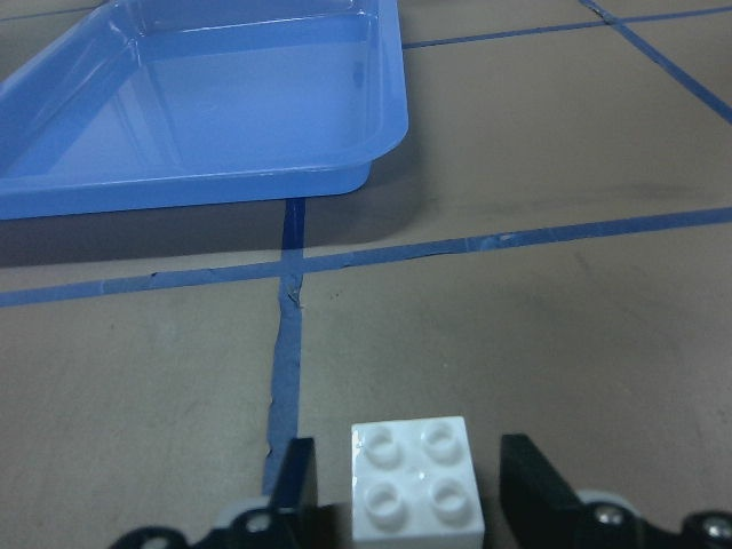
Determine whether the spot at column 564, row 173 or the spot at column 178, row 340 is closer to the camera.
spot at column 178, row 340
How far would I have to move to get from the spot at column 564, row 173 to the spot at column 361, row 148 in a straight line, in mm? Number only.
105
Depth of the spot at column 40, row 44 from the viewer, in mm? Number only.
522
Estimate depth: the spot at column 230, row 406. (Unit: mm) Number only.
184
